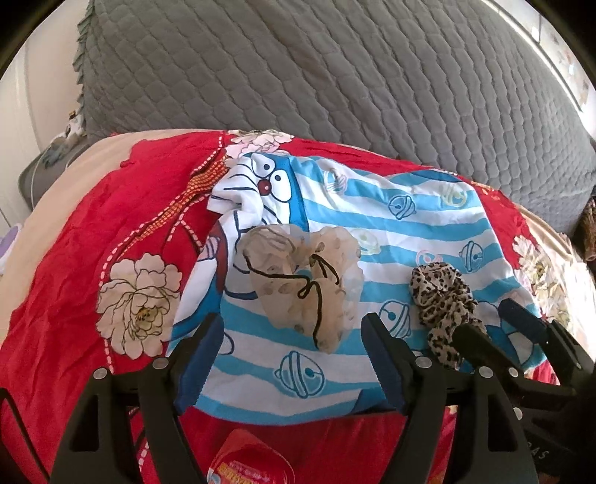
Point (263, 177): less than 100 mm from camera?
Nope

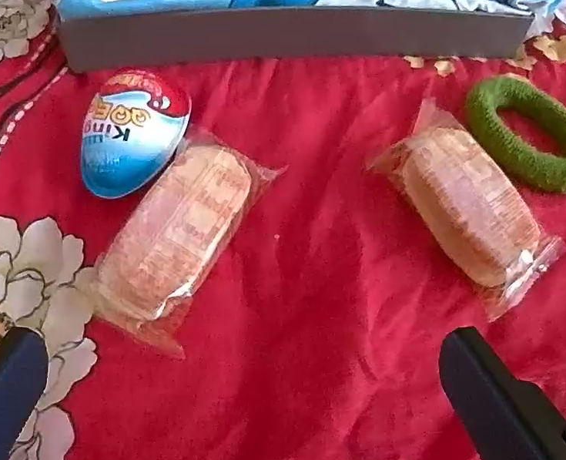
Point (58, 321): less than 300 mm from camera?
Yep

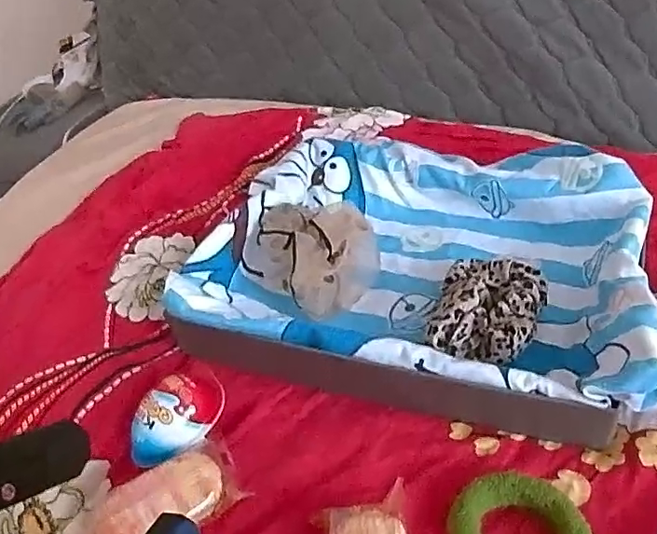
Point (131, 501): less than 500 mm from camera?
Yep

